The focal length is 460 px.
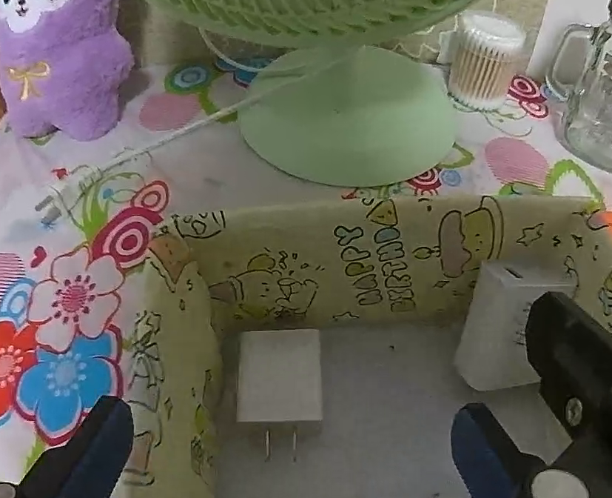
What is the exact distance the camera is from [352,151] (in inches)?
12.38

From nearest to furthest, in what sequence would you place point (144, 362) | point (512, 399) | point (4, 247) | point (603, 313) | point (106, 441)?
point (106, 441), point (144, 362), point (603, 313), point (512, 399), point (4, 247)

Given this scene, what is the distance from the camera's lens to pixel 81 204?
30.9cm

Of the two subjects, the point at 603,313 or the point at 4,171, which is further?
the point at 4,171

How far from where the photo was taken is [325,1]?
0.582 feet

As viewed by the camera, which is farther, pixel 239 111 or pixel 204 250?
pixel 239 111

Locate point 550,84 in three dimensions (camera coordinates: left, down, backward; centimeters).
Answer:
(-22.2, -15.2, -35.3)

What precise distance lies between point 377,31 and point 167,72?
0.27m

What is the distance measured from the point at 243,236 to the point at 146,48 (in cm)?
32.9

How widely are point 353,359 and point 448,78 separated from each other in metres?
0.29

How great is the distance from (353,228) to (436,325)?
0.306ft

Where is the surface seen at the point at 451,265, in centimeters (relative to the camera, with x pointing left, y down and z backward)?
(-6.6, 0.7, -19.9)

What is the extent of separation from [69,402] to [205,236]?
0.462 ft

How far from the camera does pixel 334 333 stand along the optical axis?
0.778 ft

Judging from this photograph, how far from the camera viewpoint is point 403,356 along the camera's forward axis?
0.23m

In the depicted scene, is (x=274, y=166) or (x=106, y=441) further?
(x=274, y=166)

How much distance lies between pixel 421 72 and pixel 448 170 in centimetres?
10.1

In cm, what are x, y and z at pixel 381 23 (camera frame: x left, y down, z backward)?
(-3.7, -11.0, -20.0)

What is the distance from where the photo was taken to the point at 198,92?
0.38m

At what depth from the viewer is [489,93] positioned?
0.36 meters

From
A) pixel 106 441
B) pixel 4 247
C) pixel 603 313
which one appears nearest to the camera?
pixel 106 441

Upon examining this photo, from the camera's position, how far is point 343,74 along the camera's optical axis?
0.31m

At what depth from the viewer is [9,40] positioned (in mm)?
281
